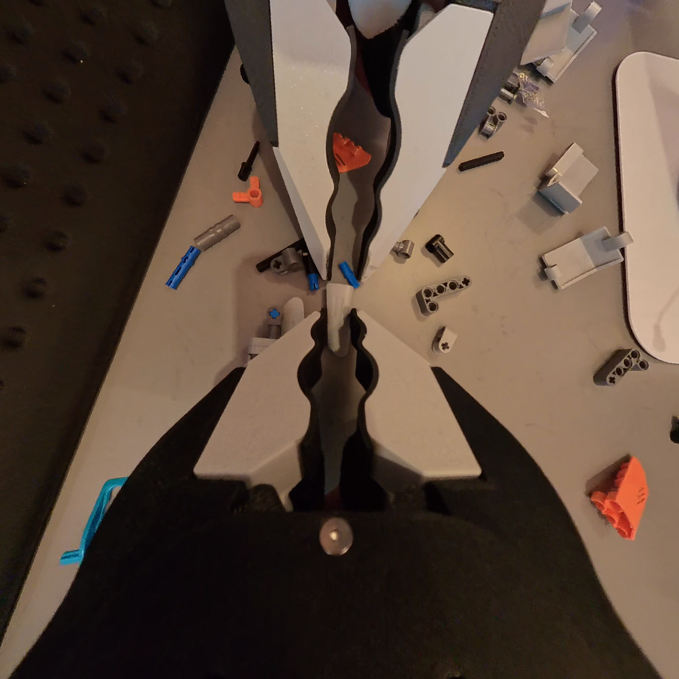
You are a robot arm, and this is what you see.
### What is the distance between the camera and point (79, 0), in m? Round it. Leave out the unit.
0.13

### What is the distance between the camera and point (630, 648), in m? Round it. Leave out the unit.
0.04

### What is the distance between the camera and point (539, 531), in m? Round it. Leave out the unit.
0.05

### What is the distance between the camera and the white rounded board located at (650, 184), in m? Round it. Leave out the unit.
0.19

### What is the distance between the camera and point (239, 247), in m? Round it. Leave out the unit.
0.15

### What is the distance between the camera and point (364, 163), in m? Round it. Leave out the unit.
0.17

